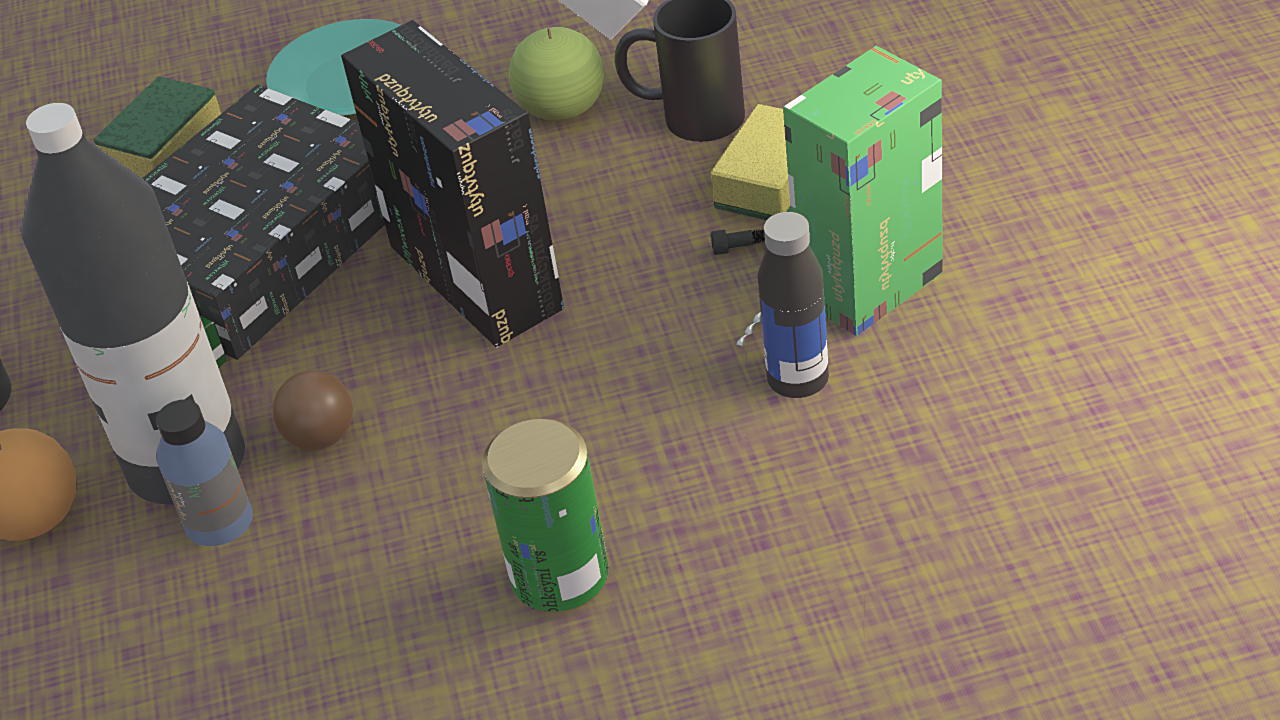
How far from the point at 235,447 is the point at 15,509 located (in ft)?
0.513

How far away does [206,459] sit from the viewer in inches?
52.82

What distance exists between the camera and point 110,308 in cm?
129.2

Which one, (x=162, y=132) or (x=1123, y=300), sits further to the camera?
(x=162, y=132)

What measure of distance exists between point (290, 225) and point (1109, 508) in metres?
0.640

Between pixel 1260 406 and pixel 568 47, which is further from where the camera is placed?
pixel 568 47

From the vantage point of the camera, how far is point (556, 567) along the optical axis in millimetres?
1280

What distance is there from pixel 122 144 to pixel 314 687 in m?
0.587

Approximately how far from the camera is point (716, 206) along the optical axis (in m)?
1.585

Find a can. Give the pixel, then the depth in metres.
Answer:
(546, 514), 1.244 metres

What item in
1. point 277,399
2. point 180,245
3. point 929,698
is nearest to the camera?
point 929,698

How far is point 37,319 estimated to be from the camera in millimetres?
1583

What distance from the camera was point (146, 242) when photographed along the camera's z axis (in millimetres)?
1283

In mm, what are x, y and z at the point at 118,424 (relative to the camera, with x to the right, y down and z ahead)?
(-356, 44, 1372)

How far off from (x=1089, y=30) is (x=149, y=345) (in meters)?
0.842

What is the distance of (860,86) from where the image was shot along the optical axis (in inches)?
54.52

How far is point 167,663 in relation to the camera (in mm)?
1322

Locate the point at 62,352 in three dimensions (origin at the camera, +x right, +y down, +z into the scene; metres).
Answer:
(-0.446, -0.006, 1.552)

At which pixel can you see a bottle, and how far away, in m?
(792, 309), 1.371 m
